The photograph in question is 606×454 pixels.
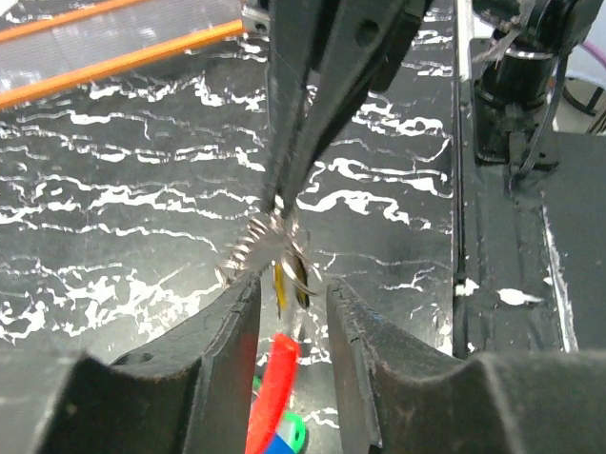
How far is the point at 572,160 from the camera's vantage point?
1.198 feet

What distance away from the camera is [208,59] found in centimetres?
52.1

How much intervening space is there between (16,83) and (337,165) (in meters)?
0.444

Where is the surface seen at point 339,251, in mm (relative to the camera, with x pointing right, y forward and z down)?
(29, 333, 20)

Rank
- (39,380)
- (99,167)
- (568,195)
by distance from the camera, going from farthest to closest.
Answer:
1. (99,167)
2. (568,195)
3. (39,380)

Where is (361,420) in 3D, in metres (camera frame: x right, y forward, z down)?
(0.010, 0.068, 0.032)

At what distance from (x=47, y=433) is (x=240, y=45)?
56.5 centimetres

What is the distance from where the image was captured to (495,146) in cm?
37.7

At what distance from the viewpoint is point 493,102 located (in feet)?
1.327

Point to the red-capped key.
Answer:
(281, 376)

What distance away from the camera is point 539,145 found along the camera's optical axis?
1.189 ft

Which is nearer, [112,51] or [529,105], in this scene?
[529,105]

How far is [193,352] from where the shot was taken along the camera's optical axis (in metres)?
0.076

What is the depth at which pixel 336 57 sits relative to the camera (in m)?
0.147

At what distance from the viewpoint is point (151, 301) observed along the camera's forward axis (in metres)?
0.322

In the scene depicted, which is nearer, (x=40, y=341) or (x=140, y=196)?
(x=40, y=341)

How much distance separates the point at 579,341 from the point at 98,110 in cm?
51.7

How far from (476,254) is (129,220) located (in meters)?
0.301
